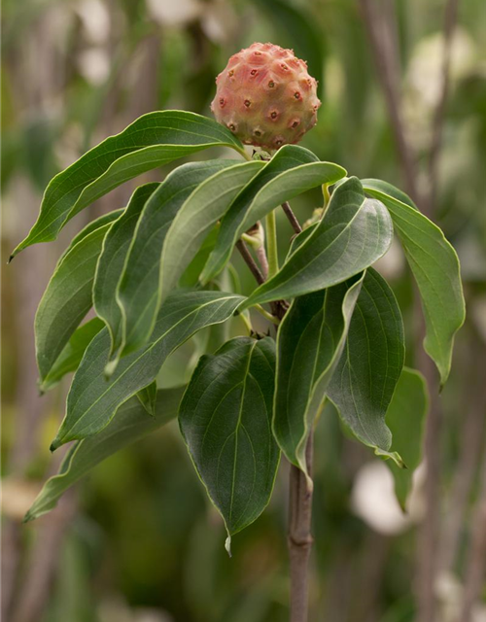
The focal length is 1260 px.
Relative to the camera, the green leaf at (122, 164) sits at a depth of 26.1 centimeters.
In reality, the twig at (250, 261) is 0.2 centimeters wide.
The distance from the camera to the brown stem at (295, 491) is 29.4 centimeters.
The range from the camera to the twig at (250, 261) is 28.9 centimeters.
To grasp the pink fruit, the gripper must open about 2.3 centimeters.
